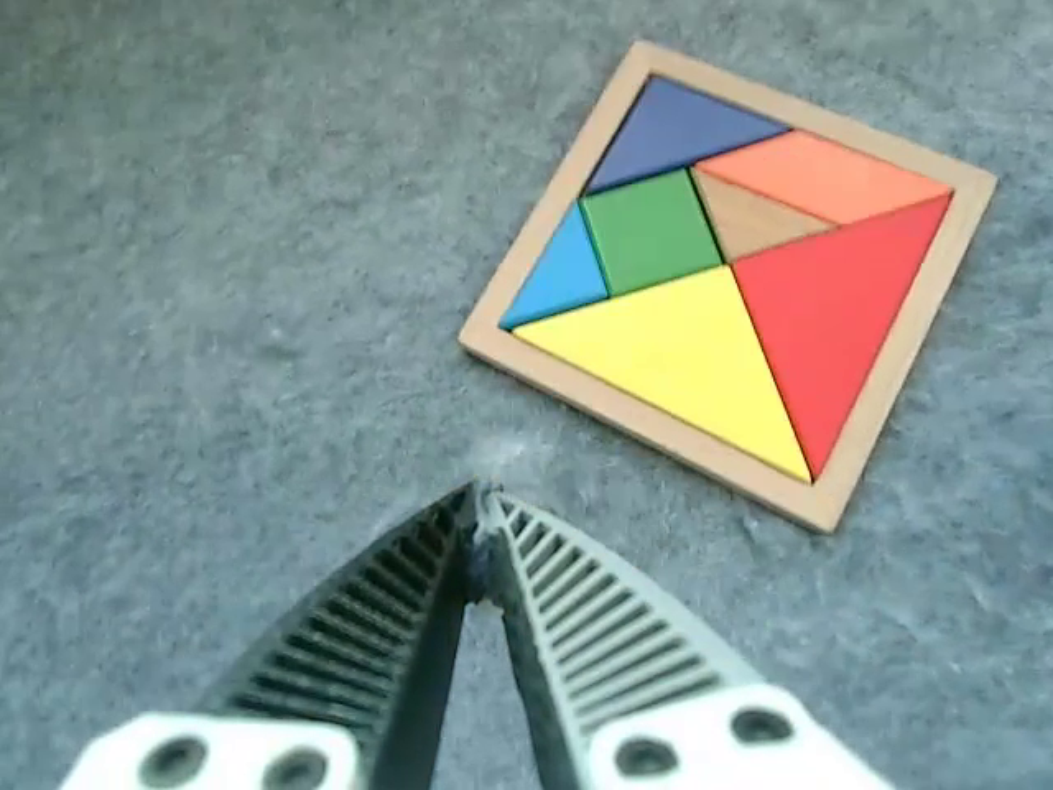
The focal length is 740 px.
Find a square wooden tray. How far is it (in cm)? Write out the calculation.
Pixel: (645, 420)
Edge pixels: (548, 186), (915, 358)
Apparent span = √((915 - 548)² + (358 - 186)²) = 405 px
Physical span ≈ 12.1 cm
Distance from the camera = focal length · physical span / apparent span = 740 · 12.1 / 405 = 22.1 cm
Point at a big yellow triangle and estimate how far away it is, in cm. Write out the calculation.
Pixel: (677, 356)
Edge pixels: (658, 408), (730, 267)
Apparent span = √((730 - 658)² + (408 - 267)²) = 158 px
Physical span ≈ 4.8 cm
Distance from the camera = focal length · physical span / apparent span = 740 · 4.8 / 158 = 22.5 cm
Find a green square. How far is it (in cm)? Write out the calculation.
Pixel: (649, 231)
Edge pixels: (595, 249), (703, 215)
Apparent span = √((703 - 595)² + (249 - 215)²) = 113 px
Physical span ≈ 3.5 cm
Distance from the camera = focal length · physical span / apparent span = 740 · 3.5 / 113 = 22.9 cm
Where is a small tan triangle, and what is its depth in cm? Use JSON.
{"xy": [757, 218], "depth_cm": 22.6}
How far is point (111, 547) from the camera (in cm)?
23.9
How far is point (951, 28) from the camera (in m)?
0.243
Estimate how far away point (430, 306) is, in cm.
24.3
